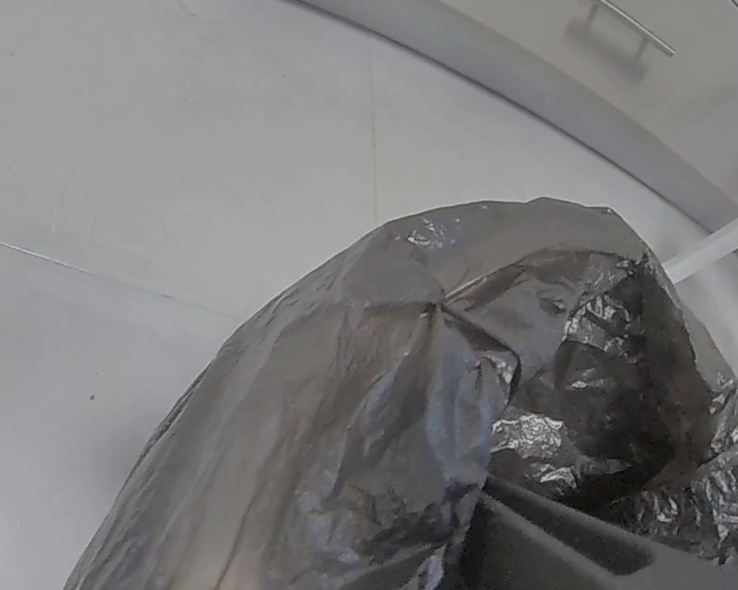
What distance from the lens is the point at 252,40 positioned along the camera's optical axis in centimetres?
49.8

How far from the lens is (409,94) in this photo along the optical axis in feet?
1.997

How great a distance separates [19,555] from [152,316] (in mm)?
184

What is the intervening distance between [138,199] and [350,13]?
0.432 meters

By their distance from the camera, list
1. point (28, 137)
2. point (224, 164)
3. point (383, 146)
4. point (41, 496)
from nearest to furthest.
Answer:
point (41, 496), point (28, 137), point (224, 164), point (383, 146)

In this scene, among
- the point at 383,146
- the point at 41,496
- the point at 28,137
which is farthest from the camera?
the point at 383,146

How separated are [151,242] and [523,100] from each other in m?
0.633

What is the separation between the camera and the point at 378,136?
0.537m

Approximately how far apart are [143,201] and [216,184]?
69 millimetres

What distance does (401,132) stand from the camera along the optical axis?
563 mm

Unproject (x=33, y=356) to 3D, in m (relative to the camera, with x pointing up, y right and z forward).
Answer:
(-0.047, -0.212, 0.262)

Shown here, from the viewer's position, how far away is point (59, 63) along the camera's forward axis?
347 millimetres

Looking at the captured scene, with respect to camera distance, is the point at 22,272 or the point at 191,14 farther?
the point at 191,14

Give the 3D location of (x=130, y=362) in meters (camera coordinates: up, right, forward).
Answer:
(-0.050, -0.157, 0.299)

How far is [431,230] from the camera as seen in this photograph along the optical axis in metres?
0.119

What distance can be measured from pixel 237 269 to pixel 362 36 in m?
0.422

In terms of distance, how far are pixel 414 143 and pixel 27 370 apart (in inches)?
18.55

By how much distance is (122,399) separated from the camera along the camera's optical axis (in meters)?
0.289

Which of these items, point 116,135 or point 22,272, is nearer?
point 22,272

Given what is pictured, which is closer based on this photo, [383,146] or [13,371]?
[13,371]

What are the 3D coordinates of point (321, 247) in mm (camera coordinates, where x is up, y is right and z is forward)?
(42, -41, 431)

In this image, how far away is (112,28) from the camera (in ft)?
1.299

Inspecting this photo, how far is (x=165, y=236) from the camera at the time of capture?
34.8 centimetres
